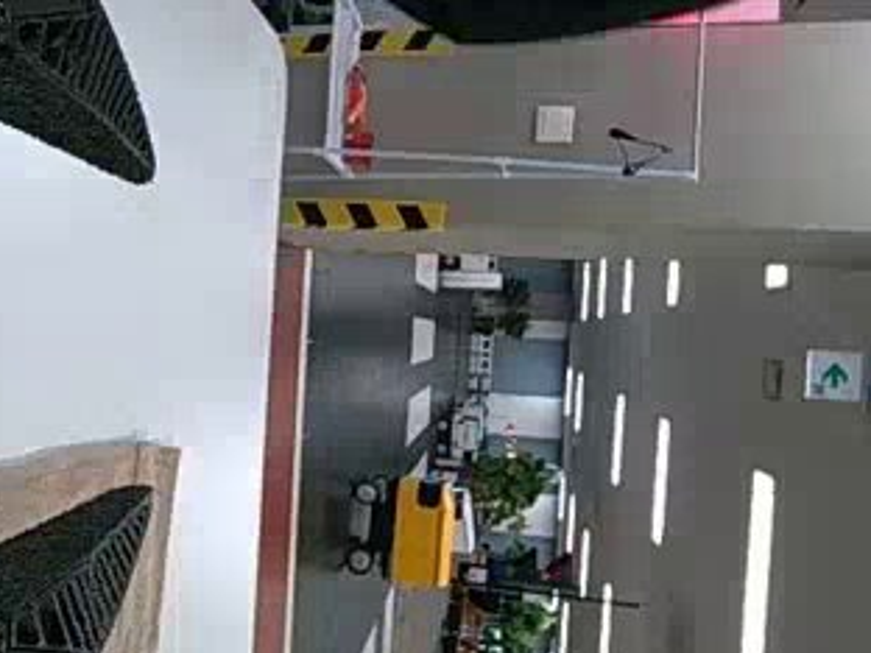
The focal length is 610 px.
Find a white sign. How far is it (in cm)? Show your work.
Location: (833, 361)
Endpoints: (834, 353), (834, 400)
Apparent size = 400 - 353 = 47 px
Physical size ~ 21.6 cm
Distance = focal length * physical size / apparent size = 610 * 21.6 / 47 = 280.3 cm
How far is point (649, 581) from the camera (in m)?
6.363
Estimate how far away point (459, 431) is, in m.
9.841
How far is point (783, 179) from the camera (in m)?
1.921
